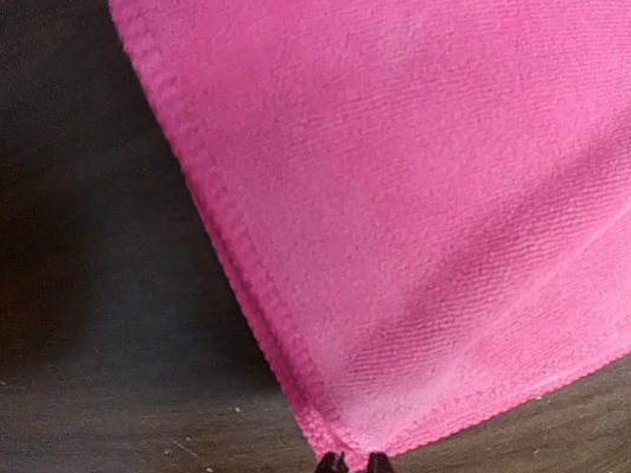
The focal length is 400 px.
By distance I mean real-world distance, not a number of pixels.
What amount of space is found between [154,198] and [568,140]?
10.4 cm

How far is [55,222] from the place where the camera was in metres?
0.092

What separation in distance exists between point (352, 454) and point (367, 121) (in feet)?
0.316

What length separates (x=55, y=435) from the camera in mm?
116

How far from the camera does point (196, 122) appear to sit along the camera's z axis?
85mm

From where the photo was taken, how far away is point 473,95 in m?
0.082

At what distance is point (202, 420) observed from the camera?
11.4cm

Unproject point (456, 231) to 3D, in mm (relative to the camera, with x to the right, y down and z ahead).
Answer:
(33, -1, 91)

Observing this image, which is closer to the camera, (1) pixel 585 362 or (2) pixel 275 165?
(2) pixel 275 165

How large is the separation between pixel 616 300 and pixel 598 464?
10.4 cm

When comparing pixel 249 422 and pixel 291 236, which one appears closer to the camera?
pixel 291 236

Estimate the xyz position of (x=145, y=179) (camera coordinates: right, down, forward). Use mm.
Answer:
(-41, -14, 90)

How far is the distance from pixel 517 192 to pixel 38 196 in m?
0.123

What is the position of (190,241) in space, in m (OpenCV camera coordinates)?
(-0.031, 0.001, 0.096)

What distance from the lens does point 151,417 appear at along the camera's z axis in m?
0.113

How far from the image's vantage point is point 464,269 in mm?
92

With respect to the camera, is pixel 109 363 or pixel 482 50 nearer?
pixel 482 50

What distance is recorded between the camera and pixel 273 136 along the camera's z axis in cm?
8.5

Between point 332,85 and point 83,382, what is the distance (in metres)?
0.114

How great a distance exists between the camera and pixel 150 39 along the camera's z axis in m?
0.079

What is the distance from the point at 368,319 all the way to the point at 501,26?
7.9 cm
